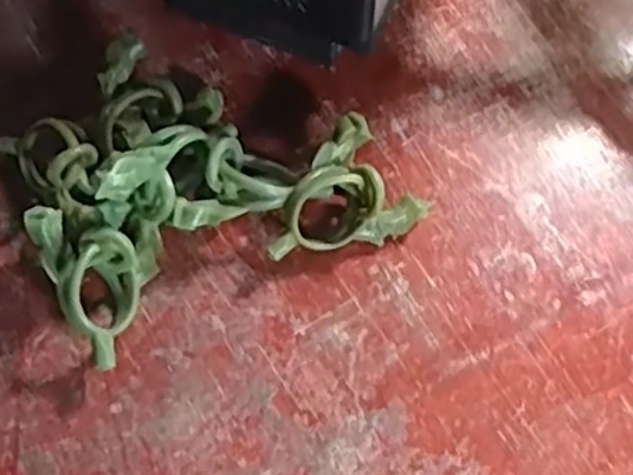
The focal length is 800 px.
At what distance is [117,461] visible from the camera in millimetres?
212

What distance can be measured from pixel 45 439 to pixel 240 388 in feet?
0.18

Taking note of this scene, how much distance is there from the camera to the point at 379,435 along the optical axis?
0.22 m

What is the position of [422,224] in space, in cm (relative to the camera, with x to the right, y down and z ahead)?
(3.2, -0.4, 23.9)

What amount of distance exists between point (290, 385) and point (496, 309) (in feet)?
0.21

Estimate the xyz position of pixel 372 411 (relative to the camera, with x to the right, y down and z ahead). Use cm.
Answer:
(1.5, 4.8, 21.8)

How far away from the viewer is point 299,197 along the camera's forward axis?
0.22m

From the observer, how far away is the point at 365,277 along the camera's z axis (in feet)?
0.76

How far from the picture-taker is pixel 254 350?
223mm

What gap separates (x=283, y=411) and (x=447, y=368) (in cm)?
4.7

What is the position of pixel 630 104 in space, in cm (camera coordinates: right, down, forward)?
(10.1, -4.3, 25.9)

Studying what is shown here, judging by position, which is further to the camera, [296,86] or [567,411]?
[296,86]

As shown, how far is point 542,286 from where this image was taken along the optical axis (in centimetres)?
23.3

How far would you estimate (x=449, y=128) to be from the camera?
0.25 meters

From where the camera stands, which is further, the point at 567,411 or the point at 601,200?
the point at 601,200

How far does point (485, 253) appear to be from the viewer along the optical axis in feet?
0.78

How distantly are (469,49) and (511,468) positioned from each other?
0.437ft

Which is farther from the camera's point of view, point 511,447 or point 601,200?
point 601,200

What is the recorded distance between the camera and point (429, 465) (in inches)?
8.38

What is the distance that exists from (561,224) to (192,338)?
114 millimetres
